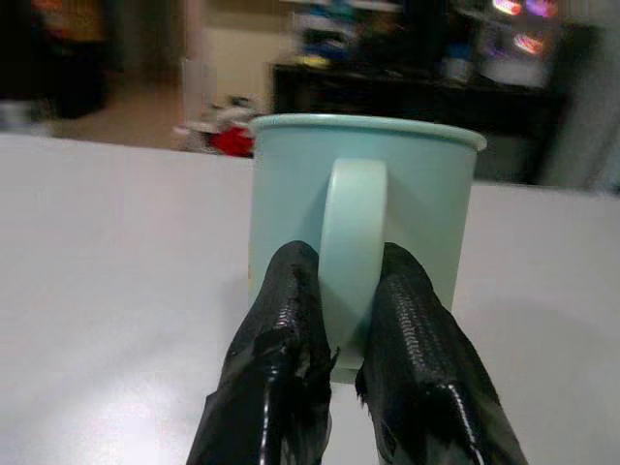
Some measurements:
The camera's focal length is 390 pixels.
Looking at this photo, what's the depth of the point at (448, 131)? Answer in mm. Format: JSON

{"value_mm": 111}

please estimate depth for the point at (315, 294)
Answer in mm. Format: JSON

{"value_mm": 71}

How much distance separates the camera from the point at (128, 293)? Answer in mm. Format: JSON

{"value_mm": 308}

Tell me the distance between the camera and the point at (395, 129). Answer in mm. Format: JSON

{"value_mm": 106}

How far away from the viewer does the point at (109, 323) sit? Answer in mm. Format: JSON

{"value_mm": 279}

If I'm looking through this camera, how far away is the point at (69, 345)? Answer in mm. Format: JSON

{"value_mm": 259}

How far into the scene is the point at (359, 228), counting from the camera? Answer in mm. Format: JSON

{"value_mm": 75}

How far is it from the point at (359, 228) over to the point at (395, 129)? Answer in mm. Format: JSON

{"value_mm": 43}

